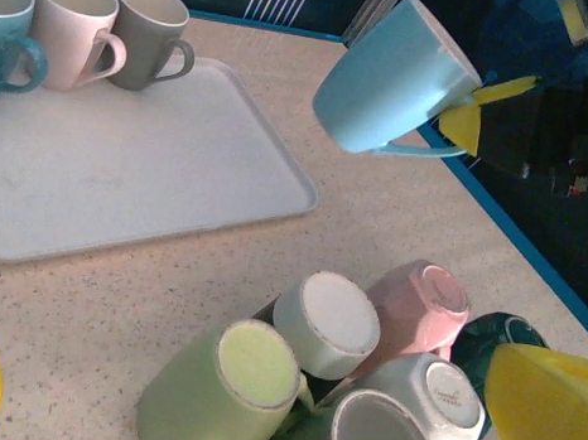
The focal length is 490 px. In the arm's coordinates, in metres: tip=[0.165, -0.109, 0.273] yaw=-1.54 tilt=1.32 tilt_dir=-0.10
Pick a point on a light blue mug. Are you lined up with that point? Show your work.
Light blue mug: at (393, 81)
Spot straight below the gripper: below the picture
Offset right in the picture ≈ 0.133 m
Offset up in the picture ≈ 0.252 m
Picture right, in the arm's axes = (cos(yaw), sin(yaw)) = (cos(-1.54), sin(-1.54)) = (0.031, -1.000)
Picture up, in the arm's axes = (-sin(yaw), cos(yaw)) = (1.000, 0.031)
Move = offset right × picture right + offset up × picture up = 0.133 × (0.031, -1.000) + 0.252 × (1.000, 0.031) = (0.256, -0.125) m
Target = tip + move = (0.165, -0.109) + (0.256, -0.125) = (0.421, -0.234) m
Distance to move = √(0.256² + (-0.125)²) = 0.285 m
Lined up (within 0.02 m)? 0.285 ≥ 0.02, so no
